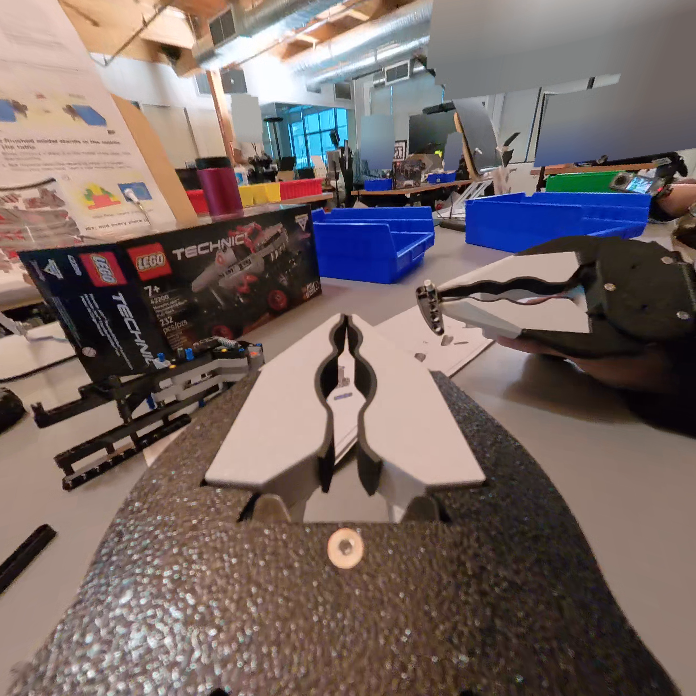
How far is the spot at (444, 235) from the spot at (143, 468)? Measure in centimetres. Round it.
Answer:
About 88 centimetres.
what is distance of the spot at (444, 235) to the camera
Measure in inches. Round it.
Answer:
About 34 inches.
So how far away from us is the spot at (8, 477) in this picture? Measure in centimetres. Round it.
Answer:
About 22 centimetres.
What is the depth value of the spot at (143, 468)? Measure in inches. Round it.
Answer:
About 8 inches.
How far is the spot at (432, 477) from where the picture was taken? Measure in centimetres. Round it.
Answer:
About 7 centimetres.
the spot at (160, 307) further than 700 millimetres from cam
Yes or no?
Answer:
No.
